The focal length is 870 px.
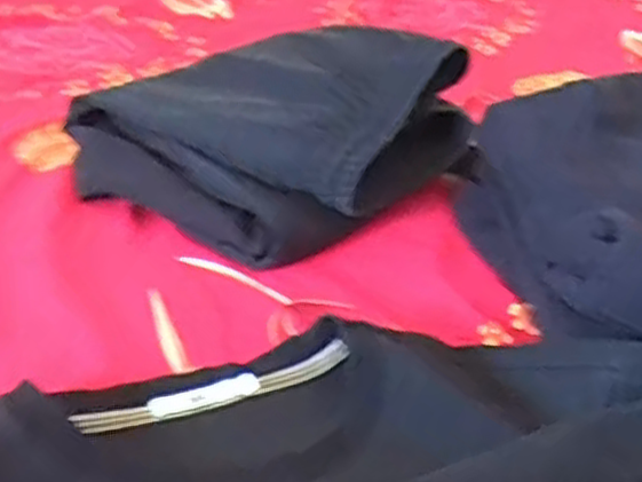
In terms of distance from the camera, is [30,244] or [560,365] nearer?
[560,365]

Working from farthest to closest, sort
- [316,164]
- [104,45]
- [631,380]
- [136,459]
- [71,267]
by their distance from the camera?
[104,45]
[316,164]
[71,267]
[631,380]
[136,459]

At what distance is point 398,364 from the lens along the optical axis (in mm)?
540

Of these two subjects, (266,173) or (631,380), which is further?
(266,173)

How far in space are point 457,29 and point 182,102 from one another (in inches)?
25.64

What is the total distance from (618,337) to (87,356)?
13.44 inches

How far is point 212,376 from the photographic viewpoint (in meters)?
0.525

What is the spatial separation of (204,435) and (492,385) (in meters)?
0.186

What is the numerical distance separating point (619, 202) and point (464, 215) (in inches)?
6.30

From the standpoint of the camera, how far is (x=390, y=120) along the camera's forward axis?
70.0 centimetres

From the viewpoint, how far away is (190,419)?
1.641 feet

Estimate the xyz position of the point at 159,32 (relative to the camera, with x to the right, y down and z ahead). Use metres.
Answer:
(-0.214, -0.276, 1.140)

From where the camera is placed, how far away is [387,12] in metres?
1.303

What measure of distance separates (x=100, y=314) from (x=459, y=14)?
90.0 centimetres

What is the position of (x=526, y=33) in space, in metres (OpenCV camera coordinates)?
(0.290, -0.292, 1.230)

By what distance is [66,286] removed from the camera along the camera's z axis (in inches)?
23.17

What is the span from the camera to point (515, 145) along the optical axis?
0.700 metres

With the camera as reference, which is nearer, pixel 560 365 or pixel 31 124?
pixel 560 365

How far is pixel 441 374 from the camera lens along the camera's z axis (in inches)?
21.56

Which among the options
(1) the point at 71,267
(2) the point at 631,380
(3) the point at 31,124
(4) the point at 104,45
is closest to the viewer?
(2) the point at 631,380

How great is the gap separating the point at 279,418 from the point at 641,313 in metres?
0.251

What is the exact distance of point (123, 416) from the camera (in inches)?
18.99

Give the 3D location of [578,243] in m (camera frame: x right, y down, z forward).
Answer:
(0.176, 0.002, 0.598)
